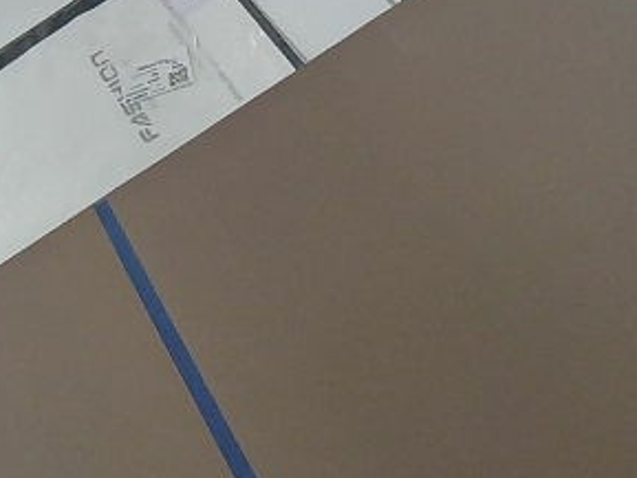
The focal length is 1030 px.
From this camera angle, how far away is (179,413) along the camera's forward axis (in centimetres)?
55.7

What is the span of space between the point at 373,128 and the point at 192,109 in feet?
0.717

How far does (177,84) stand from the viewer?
800 mm

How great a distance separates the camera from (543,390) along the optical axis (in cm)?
51.5

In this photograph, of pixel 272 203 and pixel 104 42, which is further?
pixel 104 42

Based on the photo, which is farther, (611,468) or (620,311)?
(620,311)

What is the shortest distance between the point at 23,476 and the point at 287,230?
0.202m

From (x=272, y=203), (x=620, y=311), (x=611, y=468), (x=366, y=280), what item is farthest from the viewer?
(x=272, y=203)

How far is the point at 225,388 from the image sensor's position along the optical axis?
1.827ft

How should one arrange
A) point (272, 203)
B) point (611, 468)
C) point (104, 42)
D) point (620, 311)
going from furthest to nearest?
point (104, 42) > point (272, 203) > point (620, 311) > point (611, 468)

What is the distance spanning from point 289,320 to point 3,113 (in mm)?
394

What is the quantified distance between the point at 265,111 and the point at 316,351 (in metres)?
0.166

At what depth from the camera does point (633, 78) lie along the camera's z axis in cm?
58.2

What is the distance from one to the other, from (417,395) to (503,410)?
1.68 inches

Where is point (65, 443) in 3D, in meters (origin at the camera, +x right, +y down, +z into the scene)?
(-0.141, 0.114, 0.566)

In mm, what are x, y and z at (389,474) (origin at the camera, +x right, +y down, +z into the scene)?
(34, 115, 514)

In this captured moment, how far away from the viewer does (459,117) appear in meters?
0.600

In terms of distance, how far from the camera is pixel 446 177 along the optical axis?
0.583m

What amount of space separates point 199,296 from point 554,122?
22.2 centimetres

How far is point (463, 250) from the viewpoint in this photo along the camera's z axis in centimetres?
56.0

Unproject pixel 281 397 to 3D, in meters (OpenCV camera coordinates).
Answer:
(-0.020, 0.084, 0.547)

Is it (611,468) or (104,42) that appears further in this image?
(104,42)

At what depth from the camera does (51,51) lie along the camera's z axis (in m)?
0.854
